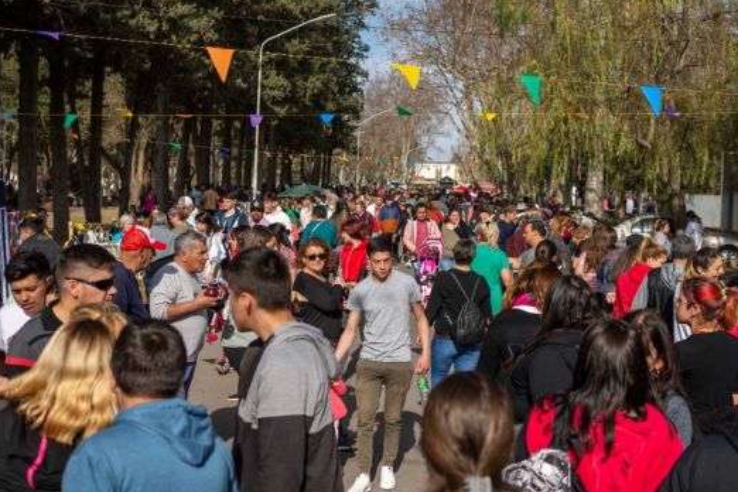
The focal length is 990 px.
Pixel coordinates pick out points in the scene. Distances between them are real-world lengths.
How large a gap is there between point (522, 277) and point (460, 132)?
40.9m

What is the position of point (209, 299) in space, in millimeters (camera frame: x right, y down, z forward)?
(-1011, 338, 6337)

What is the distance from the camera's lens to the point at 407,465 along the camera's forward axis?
25.5 feet

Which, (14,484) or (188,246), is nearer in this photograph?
(14,484)

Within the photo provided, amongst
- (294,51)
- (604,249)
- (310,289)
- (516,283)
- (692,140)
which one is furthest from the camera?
(294,51)

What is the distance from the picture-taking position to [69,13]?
2453cm

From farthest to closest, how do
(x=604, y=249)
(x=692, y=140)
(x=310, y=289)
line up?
(x=692, y=140), (x=604, y=249), (x=310, y=289)

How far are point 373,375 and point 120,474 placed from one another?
4.64 m

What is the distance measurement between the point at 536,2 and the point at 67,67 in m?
17.3

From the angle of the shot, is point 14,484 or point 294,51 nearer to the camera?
point 14,484

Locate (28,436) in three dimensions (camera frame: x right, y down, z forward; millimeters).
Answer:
(-1037, 581, 3056)

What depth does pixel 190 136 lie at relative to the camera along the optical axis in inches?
1841

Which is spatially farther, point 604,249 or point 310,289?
point 604,249

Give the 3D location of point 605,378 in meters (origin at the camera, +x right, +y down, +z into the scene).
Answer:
(0.84, 0.47, 3.48)

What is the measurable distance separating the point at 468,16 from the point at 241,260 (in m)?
35.7

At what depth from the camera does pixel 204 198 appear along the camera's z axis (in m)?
23.8

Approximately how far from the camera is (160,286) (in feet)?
21.4

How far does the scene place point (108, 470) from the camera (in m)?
2.65

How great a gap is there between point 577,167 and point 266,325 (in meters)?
25.6

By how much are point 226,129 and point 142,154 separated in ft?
42.9

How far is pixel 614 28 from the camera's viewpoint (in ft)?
80.8

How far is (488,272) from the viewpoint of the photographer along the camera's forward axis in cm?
1025

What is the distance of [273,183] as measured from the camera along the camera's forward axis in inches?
2295
